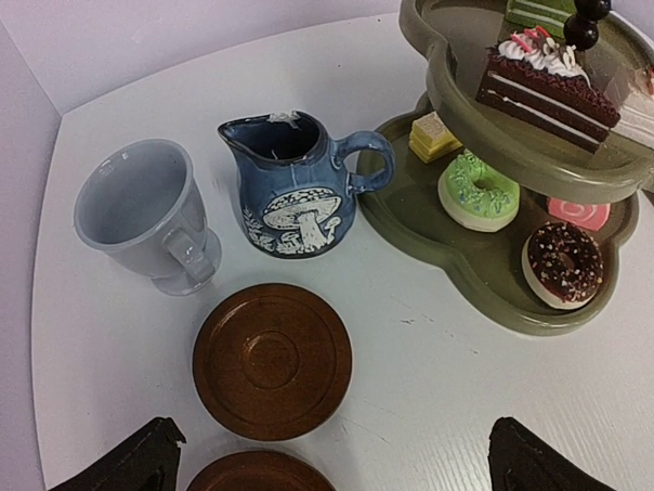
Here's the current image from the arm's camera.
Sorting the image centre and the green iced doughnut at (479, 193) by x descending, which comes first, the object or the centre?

the object

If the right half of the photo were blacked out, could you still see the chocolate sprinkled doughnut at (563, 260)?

no

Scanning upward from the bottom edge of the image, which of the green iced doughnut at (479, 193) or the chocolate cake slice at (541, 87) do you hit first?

the green iced doughnut

